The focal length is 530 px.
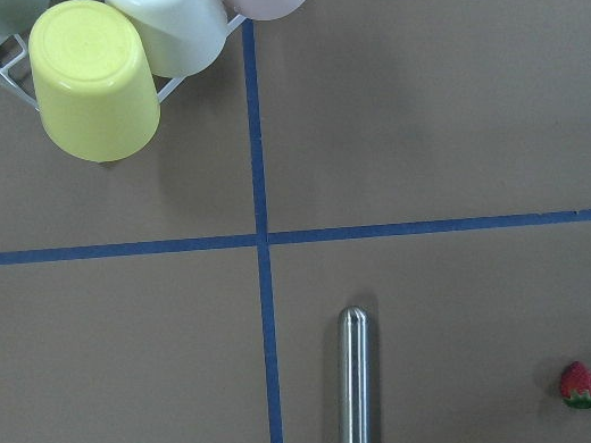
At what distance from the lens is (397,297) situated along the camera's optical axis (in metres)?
0.43

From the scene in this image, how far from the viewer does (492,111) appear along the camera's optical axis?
1.466 feet

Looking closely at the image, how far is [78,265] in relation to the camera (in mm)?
427

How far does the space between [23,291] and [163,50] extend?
0.23 m

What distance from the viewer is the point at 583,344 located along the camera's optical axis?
431 millimetres

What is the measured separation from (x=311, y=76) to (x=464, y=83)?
5.11 inches

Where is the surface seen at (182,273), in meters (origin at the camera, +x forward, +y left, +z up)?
(0.428, 0.091, -0.042)

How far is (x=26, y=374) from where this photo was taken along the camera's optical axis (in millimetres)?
418

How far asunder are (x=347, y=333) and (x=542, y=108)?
254mm

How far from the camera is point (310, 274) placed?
43.1 cm

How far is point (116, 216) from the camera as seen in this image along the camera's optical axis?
0.43 meters

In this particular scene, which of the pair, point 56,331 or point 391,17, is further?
point 391,17

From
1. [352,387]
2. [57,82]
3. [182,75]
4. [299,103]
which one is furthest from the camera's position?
[299,103]

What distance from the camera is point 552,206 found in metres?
0.44

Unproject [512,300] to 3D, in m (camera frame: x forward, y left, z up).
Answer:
(0.433, -0.179, -0.065)

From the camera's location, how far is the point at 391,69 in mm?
448

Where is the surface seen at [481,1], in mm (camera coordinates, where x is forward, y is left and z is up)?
(455, -161, 190)

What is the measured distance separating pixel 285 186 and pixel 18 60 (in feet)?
0.79

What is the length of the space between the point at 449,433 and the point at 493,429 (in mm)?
37

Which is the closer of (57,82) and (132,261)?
(57,82)

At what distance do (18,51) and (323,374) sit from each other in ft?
1.19

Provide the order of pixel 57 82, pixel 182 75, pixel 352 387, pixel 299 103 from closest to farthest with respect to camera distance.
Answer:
pixel 57 82 < pixel 182 75 < pixel 352 387 < pixel 299 103

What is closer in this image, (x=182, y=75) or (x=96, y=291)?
(x=182, y=75)
